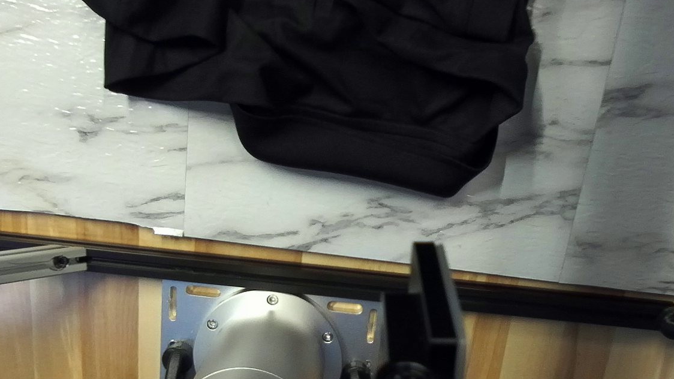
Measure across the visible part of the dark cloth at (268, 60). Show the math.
Physical size ≈ 29.3 cm
Edges: (105, 60), (524, 60)
Size in pixels = 524 - 105 = 419 px
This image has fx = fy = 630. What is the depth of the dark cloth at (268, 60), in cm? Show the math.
Depth = focal length · physical size / size in pixels = 630 · 29.3 / 419 = 44.1 cm
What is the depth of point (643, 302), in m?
0.522
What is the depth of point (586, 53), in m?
0.462
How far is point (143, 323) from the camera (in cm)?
54.0
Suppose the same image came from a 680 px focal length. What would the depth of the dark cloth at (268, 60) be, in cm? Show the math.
Depth = focal length · physical size / size in pixels = 680 · 29.3 / 419 = 47.6 cm
